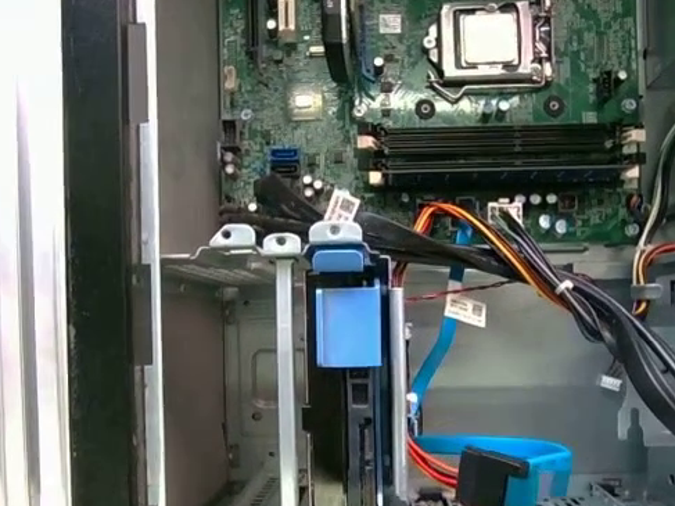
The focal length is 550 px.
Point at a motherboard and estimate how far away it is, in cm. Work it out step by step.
Pixel: (488, 100)
Edges: (221, 115), (639, 115)
Size in the image = 639 − 221 = 418 px
True size ≈ 24.3 cm
Distance = focal length × true size ÷ size in the image = 550 × 24.3 ÷ 418 = 32.0 cm
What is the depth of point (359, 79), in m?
0.316
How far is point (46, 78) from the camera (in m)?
0.344
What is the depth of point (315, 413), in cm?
18.7
